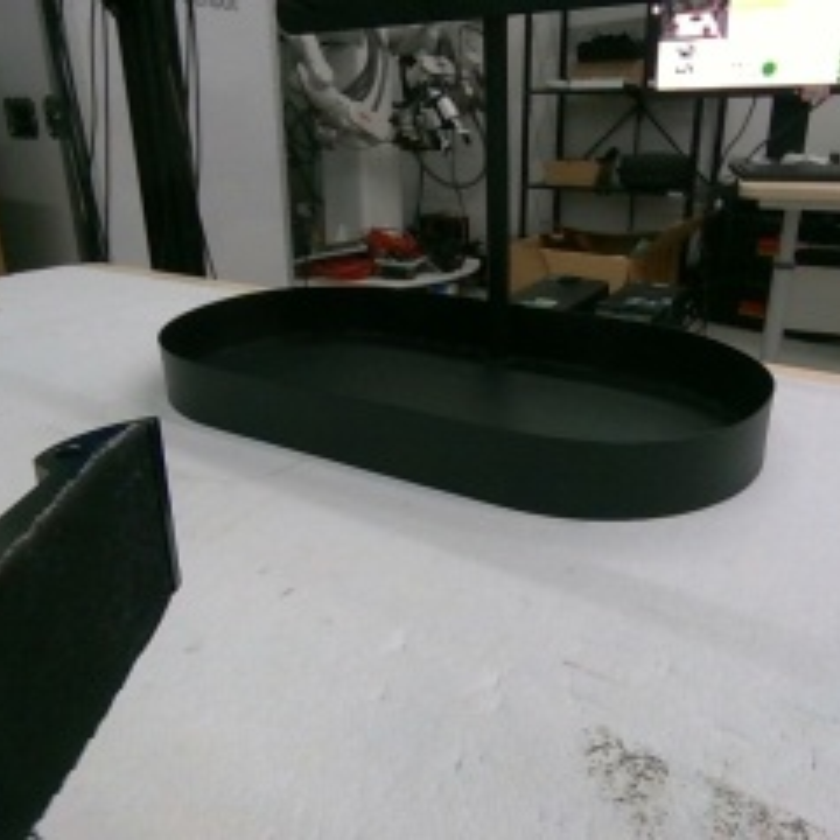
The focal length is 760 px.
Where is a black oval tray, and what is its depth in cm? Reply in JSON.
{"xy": [467, 463], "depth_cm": 27.3}
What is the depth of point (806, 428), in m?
0.333
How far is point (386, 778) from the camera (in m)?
0.164
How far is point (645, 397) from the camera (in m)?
0.369
